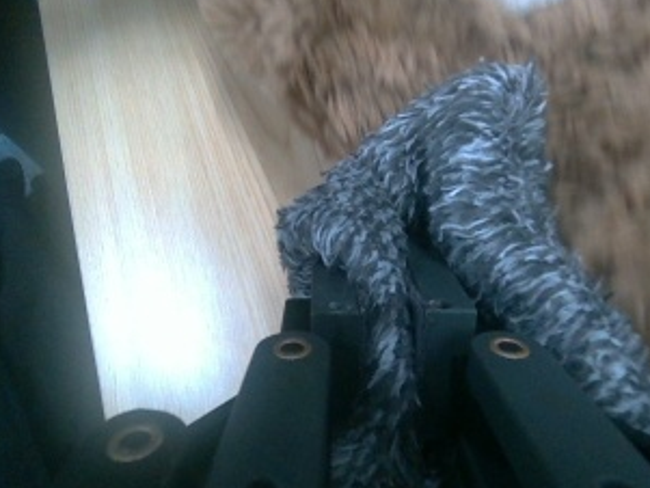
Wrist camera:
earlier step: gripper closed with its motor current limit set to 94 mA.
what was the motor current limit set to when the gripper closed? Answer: the motor current limit was set to 94 mA.
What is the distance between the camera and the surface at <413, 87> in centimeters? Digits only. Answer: 18.9
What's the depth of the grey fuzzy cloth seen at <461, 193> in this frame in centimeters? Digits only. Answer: 9.8
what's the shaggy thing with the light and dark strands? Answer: it looks like a fuzzy grey cloth or some other soft, furry fabric item.
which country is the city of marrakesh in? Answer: morocco
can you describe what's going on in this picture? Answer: a dark gripper is holding a fuzzy grey piece of fabric between its jaws. behind it there's a light wood-grain surface with a bright glare on the left, and a blurry brown furry material on the right.
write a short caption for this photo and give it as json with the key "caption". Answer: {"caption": "a dark gripper holding fuzzy grey fabric above a wooden surface and brown fur"}
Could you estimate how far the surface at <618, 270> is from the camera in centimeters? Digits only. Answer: 15.7
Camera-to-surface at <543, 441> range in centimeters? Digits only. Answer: 5.2
